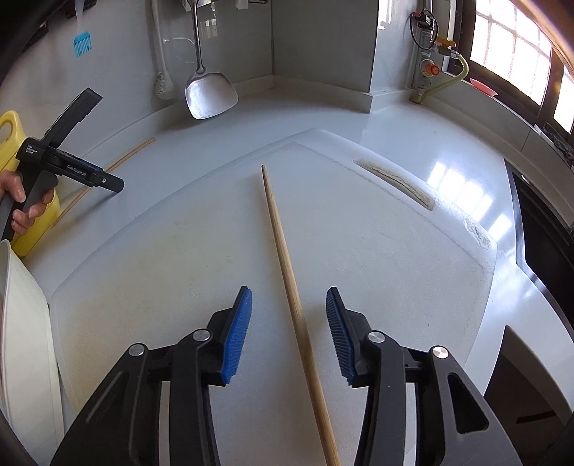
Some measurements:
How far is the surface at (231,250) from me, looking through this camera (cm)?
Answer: 15.2
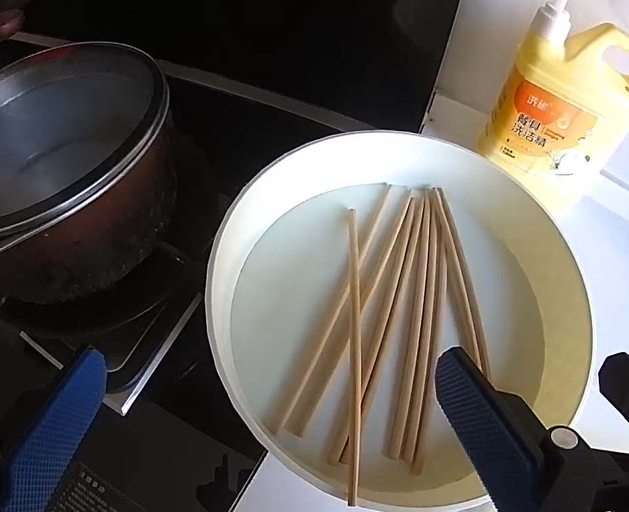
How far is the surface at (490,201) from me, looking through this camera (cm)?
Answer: 34.7
